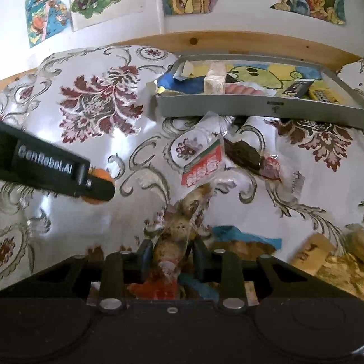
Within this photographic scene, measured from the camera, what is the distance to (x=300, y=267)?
14.0cm

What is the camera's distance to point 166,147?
259 mm

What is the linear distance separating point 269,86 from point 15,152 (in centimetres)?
41.1

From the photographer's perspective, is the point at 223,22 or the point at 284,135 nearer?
the point at 284,135

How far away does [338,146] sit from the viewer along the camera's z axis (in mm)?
217

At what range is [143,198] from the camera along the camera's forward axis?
22.3cm

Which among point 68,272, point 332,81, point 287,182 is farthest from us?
point 332,81

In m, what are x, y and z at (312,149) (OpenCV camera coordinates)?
(0.167, -0.043, 0.228)

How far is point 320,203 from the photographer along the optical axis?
200 millimetres

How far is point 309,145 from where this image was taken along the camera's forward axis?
0.231 m

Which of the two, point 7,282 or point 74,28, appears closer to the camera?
point 7,282

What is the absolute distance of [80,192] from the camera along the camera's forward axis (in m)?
0.105

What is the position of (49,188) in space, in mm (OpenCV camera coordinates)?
(-62, 2, 85)

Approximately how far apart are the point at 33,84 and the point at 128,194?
331mm

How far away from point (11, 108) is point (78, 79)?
0.466 ft

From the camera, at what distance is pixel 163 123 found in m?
0.318

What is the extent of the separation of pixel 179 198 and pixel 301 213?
13.4cm
